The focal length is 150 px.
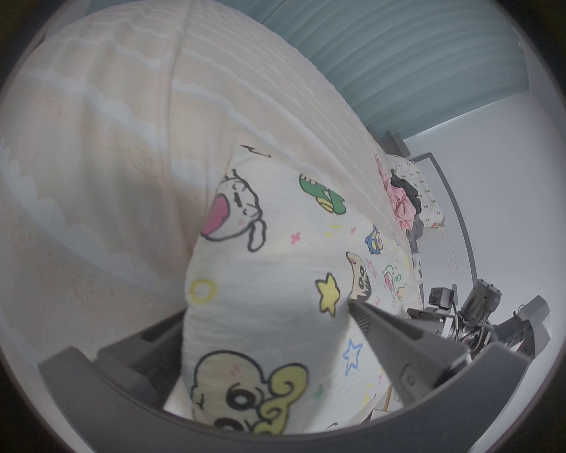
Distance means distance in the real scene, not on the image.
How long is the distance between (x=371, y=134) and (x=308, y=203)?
1.725 metres

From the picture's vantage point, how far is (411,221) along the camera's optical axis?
1.911ft

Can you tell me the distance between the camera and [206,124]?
3.64 inches

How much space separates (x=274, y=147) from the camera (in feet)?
0.456

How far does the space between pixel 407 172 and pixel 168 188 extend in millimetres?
1477

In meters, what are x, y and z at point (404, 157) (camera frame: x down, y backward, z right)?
(-0.721, -1.237, 1.275)

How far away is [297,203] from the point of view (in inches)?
3.61

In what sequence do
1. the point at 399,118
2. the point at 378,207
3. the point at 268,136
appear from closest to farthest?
the point at 268,136 → the point at 378,207 → the point at 399,118

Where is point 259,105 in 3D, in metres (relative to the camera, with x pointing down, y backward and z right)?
(-0.137, -0.144, -0.026)

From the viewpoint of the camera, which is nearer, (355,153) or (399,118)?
(355,153)

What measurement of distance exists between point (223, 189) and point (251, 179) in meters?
0.017

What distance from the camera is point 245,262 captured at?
6.6cm

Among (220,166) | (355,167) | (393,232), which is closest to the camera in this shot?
(220,166)

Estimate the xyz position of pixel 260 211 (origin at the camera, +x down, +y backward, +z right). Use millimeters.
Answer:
(-8, -77, -11)

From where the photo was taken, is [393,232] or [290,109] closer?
[290,109]

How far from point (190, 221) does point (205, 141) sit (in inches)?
2.31

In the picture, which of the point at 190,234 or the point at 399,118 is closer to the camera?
the point at 190,234

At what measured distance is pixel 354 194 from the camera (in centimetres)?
25.9

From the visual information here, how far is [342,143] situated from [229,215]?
0.354 metres

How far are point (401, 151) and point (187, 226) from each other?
193.0 cm

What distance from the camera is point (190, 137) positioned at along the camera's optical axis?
0.082m

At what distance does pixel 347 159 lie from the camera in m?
0.298

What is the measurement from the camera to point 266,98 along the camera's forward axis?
160 mm
